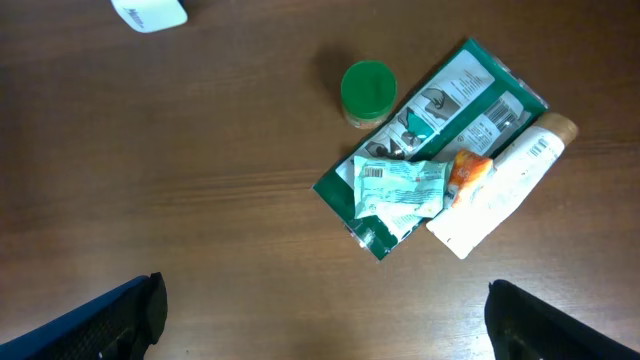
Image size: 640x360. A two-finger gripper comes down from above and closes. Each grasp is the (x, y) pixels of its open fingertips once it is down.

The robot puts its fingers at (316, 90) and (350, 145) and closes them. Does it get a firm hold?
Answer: No

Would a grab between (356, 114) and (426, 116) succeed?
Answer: No

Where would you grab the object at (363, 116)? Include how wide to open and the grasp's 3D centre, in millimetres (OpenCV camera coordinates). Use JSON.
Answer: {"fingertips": [[333, 92], [402, 100]], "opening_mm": 87, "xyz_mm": [64, -104, 410]}

